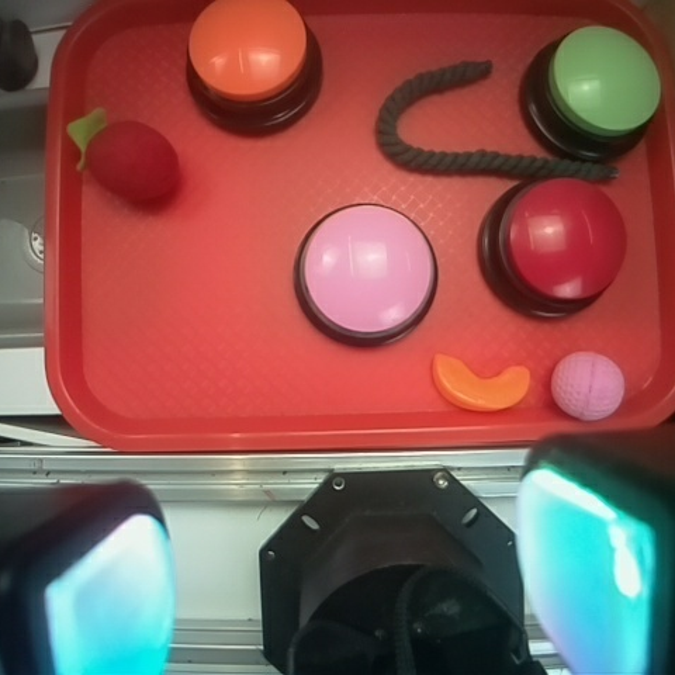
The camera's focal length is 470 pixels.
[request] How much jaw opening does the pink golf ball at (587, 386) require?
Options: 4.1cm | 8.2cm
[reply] 4.1cm
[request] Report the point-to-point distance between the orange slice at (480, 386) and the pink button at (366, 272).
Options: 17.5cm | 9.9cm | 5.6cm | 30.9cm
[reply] 9.9cm
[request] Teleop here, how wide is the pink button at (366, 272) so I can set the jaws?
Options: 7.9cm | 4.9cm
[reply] 7.9cm
